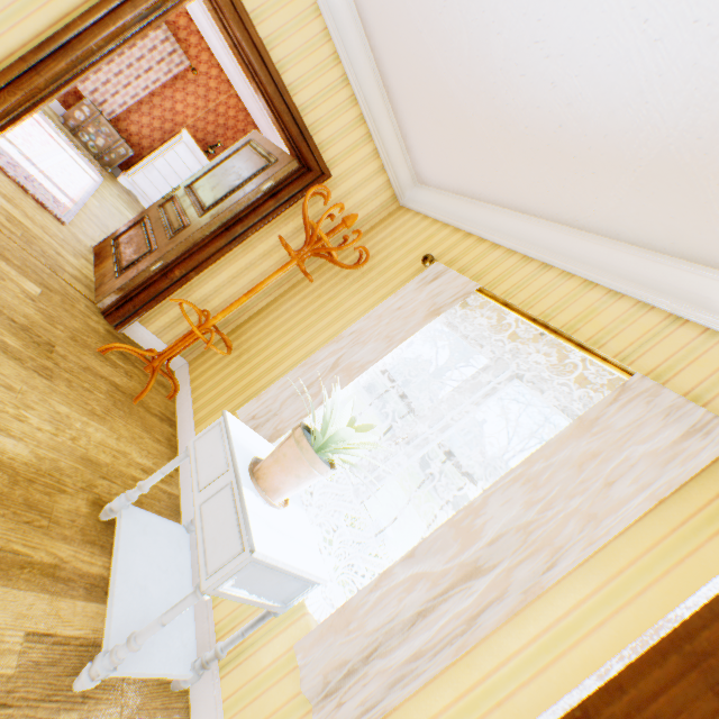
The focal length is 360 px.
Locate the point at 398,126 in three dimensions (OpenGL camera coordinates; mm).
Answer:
(360, 2166, -3340)

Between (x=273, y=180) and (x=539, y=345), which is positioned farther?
(x=273, y=180)

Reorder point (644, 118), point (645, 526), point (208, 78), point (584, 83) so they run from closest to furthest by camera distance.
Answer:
point (645, 526) < point (644, 118) < point (584, 83) < point (208, 78)

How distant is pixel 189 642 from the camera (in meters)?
1.66

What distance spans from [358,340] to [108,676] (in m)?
2.01

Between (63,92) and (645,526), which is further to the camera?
(63,92)

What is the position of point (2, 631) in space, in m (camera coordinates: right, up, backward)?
(-1.25, -0.95, -1.26)

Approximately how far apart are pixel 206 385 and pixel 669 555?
3290mm

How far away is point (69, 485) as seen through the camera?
6.06ft

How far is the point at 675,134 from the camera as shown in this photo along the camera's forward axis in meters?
1.51

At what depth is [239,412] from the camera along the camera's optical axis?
2686 mm

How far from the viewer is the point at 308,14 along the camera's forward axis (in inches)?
108

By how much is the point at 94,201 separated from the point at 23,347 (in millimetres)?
4008

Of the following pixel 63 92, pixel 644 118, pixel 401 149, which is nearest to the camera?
pixel 644 118

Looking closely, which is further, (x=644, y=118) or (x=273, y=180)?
(x=273, y=180)

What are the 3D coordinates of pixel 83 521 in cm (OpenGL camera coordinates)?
(-137, -81, -179)

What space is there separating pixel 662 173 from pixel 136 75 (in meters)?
8.45

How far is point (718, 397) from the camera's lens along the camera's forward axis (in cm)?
149

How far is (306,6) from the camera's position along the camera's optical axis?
2.71 meters

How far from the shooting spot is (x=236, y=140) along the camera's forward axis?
771 centimetres

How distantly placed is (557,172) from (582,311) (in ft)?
2.81

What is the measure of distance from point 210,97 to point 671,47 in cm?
821

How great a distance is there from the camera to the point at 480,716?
1228 mm
